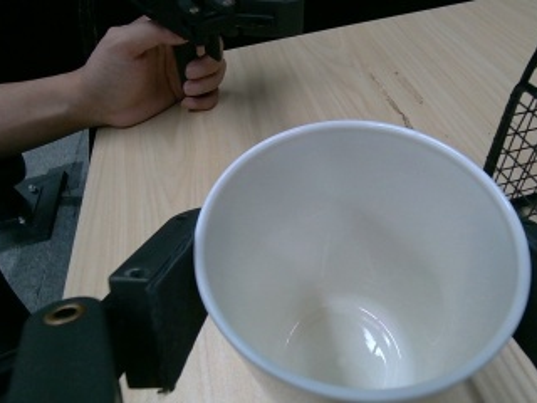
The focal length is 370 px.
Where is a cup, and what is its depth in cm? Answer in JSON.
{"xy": [359, 269], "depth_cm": 12.5}
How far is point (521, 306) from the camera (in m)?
0.063
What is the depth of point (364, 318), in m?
0.135
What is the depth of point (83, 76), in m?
0.288
